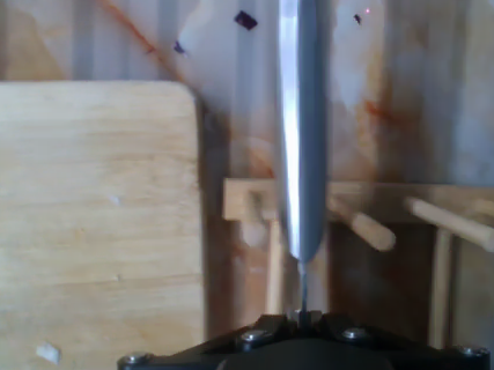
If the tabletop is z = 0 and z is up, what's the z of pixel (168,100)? 18 mm
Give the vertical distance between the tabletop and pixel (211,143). 0 mm
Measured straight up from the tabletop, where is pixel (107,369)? 17 mm
